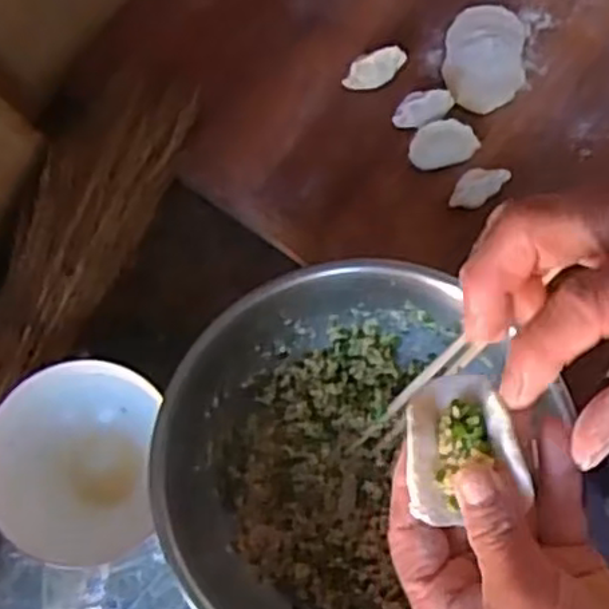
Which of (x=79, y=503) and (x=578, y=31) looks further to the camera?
(x=578, y=31)

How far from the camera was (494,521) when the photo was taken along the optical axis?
0.30 metres

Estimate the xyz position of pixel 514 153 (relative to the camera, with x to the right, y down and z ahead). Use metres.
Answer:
(0.164, -0.117, 0.664)

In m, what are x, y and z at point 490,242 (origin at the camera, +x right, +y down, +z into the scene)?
(0.065, -0.021, 0.295)

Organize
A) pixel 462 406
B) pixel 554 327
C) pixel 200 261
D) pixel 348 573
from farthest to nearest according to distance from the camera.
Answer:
pixel 200 261 > pixel 348 573 > pixel 462 406 > pixel 554 327

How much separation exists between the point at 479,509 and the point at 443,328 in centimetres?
30.2

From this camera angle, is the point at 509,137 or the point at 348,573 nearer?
the point at 348,573

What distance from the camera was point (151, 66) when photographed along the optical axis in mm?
691

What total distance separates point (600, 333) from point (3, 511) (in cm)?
44.8

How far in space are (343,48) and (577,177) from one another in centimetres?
21.4

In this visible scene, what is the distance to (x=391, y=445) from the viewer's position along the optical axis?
0.62 metres

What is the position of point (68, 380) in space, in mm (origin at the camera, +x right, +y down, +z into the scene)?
(-164, 53, 590)

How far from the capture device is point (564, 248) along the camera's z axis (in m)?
0.29

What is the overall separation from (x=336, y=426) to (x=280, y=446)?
0.04m

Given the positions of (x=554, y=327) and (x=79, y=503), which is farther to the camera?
(x=79, y=503)

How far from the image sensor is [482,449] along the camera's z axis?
1.057 ft

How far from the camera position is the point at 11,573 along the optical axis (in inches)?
23.13

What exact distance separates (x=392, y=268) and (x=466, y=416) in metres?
0.25

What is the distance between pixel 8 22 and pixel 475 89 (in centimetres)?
35.6

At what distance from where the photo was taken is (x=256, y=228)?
26.73 inches

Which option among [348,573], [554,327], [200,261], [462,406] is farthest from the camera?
[200,261]

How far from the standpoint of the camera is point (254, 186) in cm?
67.3

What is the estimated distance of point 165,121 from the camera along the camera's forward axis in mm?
671
